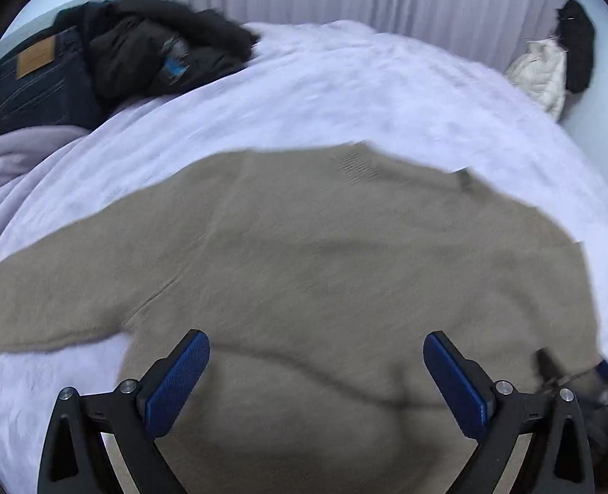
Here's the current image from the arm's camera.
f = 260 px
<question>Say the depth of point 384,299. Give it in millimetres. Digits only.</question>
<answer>147</answer>
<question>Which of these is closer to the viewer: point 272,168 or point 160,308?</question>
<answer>point 160,308</answer>
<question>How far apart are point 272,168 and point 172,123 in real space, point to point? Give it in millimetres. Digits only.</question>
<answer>212</answer>
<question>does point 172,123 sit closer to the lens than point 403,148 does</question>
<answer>no</answer>
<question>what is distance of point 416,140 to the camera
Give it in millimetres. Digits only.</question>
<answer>267</answer>
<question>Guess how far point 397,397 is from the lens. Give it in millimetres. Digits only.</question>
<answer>112</answer>
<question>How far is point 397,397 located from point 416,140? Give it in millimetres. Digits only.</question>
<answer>272</answer>
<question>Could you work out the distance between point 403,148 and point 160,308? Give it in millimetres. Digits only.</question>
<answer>274</answer>
